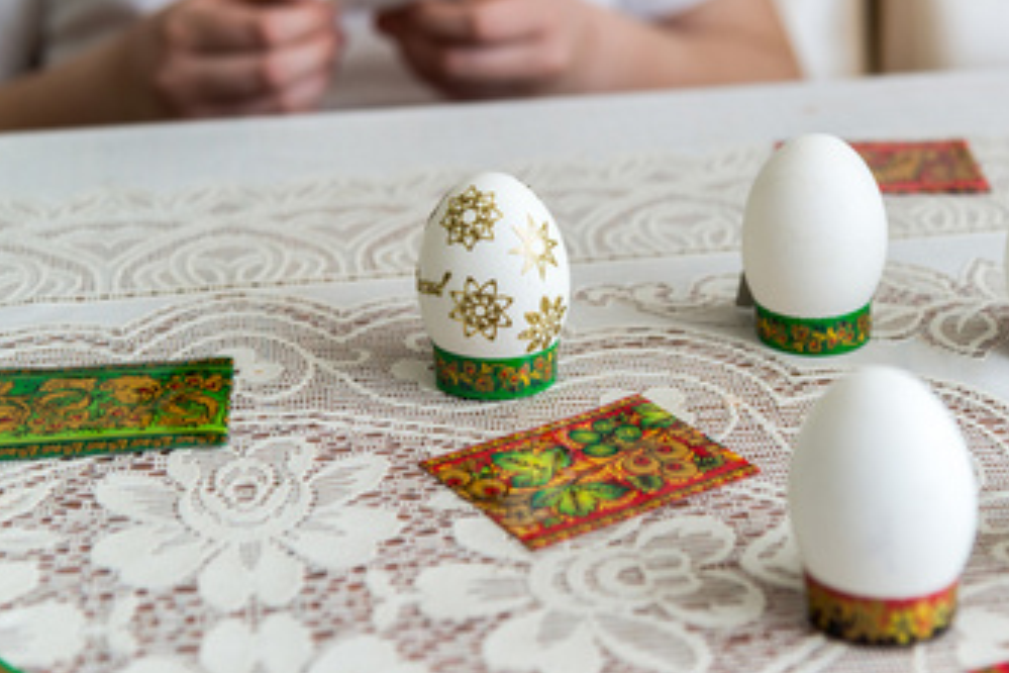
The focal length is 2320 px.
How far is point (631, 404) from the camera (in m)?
0.595
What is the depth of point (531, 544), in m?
0.531
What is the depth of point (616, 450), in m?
0.571
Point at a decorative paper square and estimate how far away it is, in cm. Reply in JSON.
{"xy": [589, 471], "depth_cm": 56.1}
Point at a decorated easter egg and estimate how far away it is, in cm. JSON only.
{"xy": [883, 507], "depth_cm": 48.6}
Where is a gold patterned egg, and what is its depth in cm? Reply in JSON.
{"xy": [492, 289], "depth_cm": 59.0}
